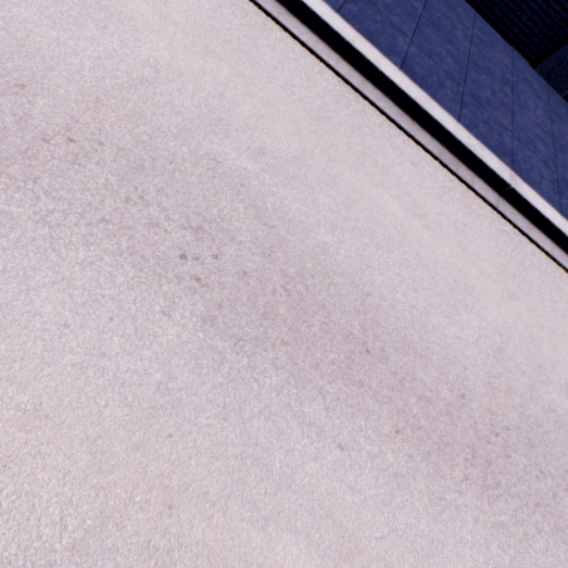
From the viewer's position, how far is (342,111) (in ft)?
17.0

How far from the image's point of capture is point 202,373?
3029 mm

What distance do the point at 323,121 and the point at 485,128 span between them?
3455mm

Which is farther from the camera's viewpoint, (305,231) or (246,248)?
(305,231)

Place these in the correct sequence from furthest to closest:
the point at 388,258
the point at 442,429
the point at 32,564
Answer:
the point at 388,258, the point at 442,429, the point at 32,564

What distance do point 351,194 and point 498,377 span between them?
2725 millimetres

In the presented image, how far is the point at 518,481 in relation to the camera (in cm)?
436

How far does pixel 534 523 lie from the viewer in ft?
14.0

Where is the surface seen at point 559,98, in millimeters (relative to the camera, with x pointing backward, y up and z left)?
(-9605, 4535, -6713)

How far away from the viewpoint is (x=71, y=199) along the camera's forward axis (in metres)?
2.95

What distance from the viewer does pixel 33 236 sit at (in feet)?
8.96

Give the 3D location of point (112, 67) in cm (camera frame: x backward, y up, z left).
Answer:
(-355, 202, 159)

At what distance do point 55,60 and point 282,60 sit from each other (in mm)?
2701

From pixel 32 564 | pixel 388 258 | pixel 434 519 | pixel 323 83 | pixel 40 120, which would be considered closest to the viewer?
pixel 32 564

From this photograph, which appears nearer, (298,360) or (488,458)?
(298,360)

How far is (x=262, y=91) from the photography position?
4.50m

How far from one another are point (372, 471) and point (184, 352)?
1874 mm

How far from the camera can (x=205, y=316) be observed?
3195mm

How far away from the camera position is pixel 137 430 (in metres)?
2.68

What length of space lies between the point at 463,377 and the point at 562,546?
1849 mm

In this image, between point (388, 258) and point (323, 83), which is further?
point (323, 83)

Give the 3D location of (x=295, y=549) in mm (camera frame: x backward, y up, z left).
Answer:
(-2956, -1832, -80)

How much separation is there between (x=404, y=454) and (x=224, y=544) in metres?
1.77
